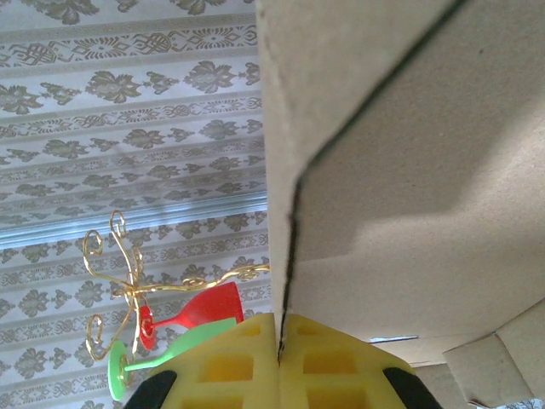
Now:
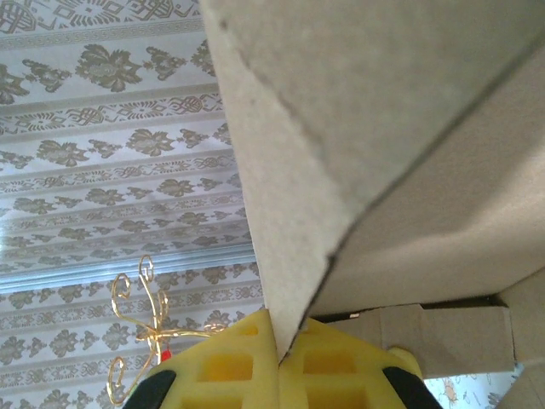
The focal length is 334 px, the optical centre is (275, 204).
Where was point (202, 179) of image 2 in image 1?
[172, 129]
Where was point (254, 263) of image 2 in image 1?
[228, 218]
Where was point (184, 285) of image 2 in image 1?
[157, 241]
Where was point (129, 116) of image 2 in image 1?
[87, 55]
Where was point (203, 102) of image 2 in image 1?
[171, 40]
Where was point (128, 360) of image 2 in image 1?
[104, 316]
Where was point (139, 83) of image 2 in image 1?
[95, 15]
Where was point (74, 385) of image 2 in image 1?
[49, 343]
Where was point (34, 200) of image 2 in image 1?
out of view
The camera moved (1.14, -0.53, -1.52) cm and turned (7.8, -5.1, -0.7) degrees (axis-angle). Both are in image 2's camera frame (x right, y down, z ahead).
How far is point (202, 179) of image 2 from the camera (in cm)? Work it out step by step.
Same point in image 1: (172, 129)
Lens distortion: small
Corrected for the turn = (172, 129) rotated by (-7.8, 5.1, 0.7) degrees = (206, 176)
Disparity in x = 206 - 202 = 4 px, too small to triangulate
Estimated depth ~ 62.4 cm
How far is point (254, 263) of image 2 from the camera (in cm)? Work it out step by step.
Same point in image 1: (228, 218)
Lens distortion: small
Corrected for the turn = (228, 218) rotated by (-7.8, 5.1, 0.7) degrees = (257, 263)
Disparity in x = 257 - 254 = 3 px, too small to triangulate
Estimated depth ~ 95.4 cm
